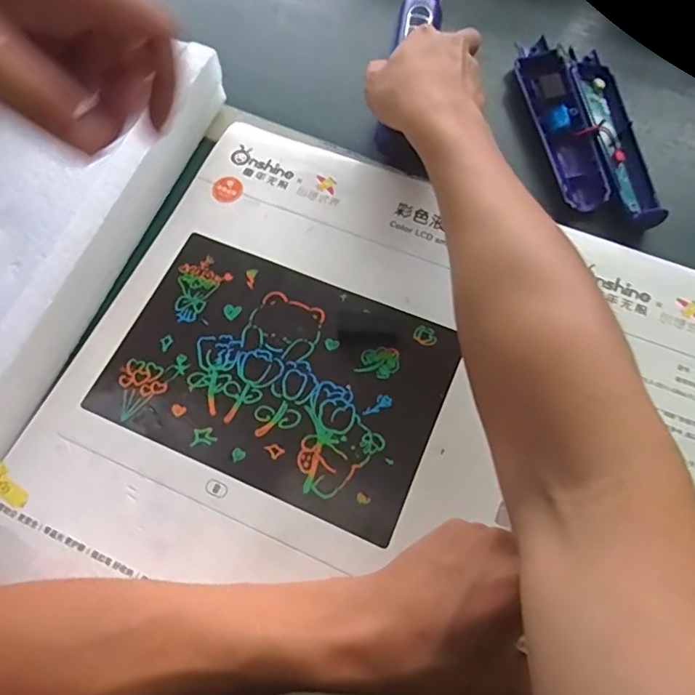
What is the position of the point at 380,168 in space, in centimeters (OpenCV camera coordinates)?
(2.6, -14.0, 41.3)

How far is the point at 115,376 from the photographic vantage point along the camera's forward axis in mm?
348

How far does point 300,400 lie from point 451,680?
172 mm

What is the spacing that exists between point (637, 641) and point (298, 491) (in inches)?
7.99

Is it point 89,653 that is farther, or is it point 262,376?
point 262,376

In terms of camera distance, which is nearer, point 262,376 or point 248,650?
point 248,650

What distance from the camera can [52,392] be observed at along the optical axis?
342 mm

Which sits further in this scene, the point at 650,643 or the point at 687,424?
the point at 687,424

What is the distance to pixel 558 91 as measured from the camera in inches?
16.86

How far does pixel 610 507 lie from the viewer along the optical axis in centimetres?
18.0

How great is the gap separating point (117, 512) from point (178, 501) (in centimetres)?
3.6

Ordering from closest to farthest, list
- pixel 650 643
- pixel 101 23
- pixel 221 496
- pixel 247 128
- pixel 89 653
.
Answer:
1. pixel 650 643
2. pixel 101 23
3. pixel 89 653
4. pixel 221 496
5. pixel 247 128

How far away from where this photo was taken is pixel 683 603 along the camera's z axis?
0.509 ft

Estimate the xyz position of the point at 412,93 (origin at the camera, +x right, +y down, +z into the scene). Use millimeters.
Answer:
(42, -164, 342)

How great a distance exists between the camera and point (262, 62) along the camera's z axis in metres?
0.493

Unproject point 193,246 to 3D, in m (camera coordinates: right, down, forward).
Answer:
(-0.113, -0.074, 0.388)

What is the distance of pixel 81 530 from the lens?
31.2 centimetres

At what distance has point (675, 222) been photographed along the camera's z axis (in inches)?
16.26

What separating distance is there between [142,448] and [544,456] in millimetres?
241

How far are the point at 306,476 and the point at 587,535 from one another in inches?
7.03

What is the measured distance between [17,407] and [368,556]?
9.06 inches

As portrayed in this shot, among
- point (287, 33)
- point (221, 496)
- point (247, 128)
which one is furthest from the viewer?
point (287, 33)

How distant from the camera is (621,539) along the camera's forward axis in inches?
6.79
